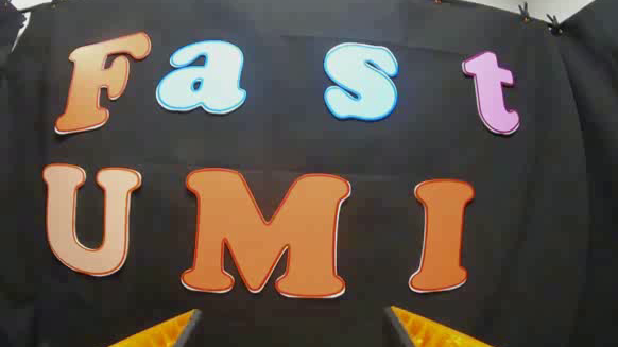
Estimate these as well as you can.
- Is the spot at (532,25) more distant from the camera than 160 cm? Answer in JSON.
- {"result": false}
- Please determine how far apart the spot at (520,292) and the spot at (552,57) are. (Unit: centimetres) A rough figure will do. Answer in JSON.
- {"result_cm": 84}
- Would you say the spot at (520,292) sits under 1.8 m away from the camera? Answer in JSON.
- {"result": true}
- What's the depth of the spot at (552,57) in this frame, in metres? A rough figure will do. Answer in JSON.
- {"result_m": 0.88}
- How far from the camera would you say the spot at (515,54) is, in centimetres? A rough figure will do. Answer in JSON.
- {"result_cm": 89}
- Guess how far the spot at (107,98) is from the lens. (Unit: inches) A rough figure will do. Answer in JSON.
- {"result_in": 31}
